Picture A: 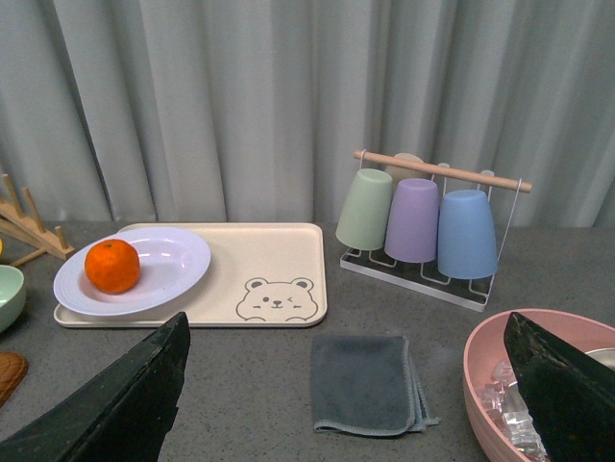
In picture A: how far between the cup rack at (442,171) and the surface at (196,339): 40.7cm
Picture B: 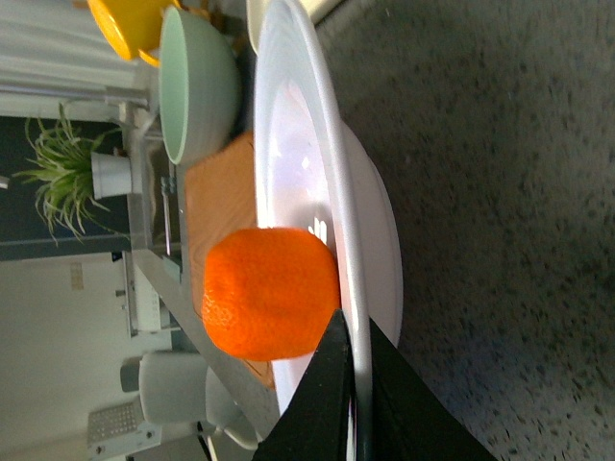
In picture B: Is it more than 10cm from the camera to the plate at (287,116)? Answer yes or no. Yes
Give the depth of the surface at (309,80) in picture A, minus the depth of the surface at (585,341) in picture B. 53.6cm
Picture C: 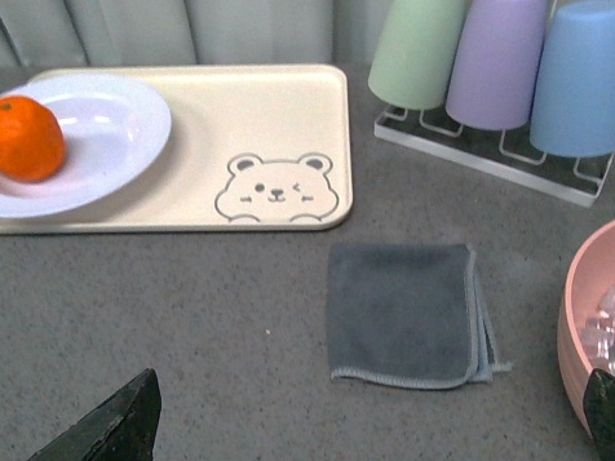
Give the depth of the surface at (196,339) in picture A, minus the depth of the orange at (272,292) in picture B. 33.7cm
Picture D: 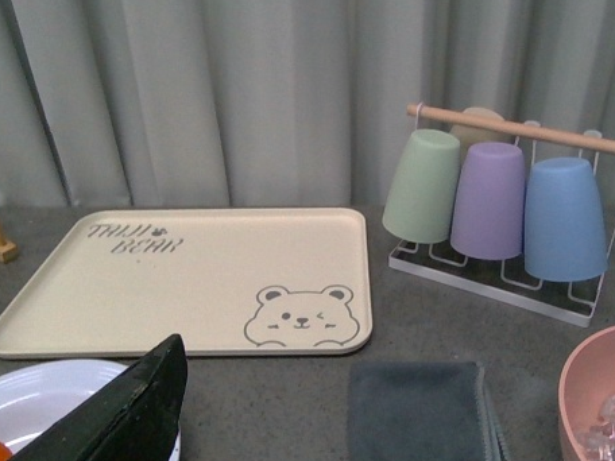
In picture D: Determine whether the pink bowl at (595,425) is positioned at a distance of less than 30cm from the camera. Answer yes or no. No
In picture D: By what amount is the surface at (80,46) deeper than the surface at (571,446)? 37.2cm
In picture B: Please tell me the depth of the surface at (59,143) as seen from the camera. 128.0cm
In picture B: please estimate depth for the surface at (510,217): 13.1cm
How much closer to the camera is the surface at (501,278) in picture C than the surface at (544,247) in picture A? 26.9cm
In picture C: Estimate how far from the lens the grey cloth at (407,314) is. 40.4cm
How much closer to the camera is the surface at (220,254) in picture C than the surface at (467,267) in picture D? 14.8cm
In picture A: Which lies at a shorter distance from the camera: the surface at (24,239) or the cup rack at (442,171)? The cup rack at (442,171)
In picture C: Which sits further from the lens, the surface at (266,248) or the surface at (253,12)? The surface at (253,12)
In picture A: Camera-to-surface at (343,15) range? 59.8cm
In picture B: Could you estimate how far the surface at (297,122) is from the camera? 20.0cm
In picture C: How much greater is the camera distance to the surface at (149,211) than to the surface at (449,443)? 16.5cm
